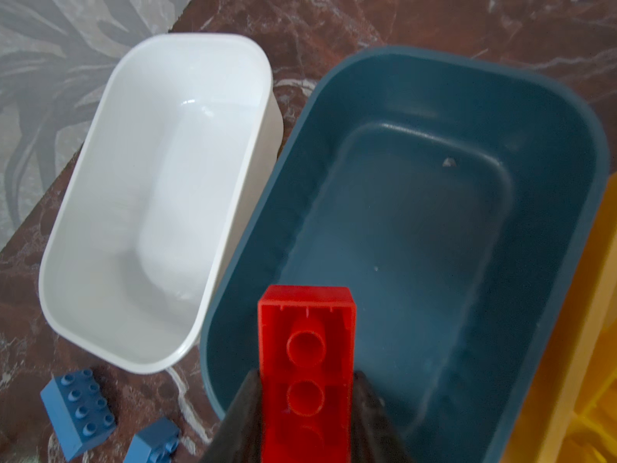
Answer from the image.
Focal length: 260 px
Operator: Is point (331, 312) nearer to the point the photo was taken from than point (159, 177)?
Robot: Yes.
Operator: Is point (84, 246) nearer to the point the photo was taken from than point (532, 185)?
Robot: No.
Operator: How far is point (417, 277) from me, looking through this camera?
Robot: 198 millimetres.
Operator: How far away does point (400, 208) sit from the point where this was shot?
Robot: 210 millimetres.
Operator: Compute the depth of point (515, 21) in camera coordinates.
Robot: 221 millimetres.
Operator: Distance of point (400, 208) relative to point (159, 177)?
Robot: 247 millimetres.
